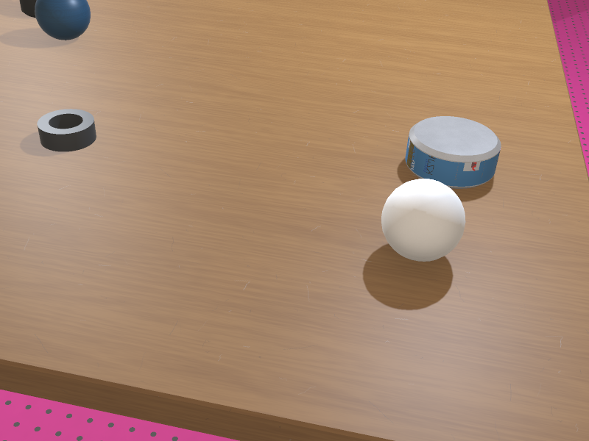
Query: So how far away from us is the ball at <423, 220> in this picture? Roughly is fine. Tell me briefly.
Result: The depth is 51 centimetres.
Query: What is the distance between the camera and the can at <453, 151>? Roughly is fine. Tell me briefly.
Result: 63 centimetres or so.
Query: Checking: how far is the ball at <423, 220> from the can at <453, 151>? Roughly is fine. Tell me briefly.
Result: About 14 centimetres apart.
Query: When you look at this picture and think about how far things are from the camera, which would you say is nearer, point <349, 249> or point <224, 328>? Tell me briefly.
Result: It looks like point <224, 328> is nearer.
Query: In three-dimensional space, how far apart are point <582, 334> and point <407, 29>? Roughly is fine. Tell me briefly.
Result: Straight line: 60 centimetres.
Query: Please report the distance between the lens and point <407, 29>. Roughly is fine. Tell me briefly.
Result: Around 99 centimetres.
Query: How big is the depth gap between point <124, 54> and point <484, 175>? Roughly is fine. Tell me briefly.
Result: Roughly 23 centimetres farther from the camera.
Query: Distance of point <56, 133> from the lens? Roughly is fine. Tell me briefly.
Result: Approximately 66 centimetres.
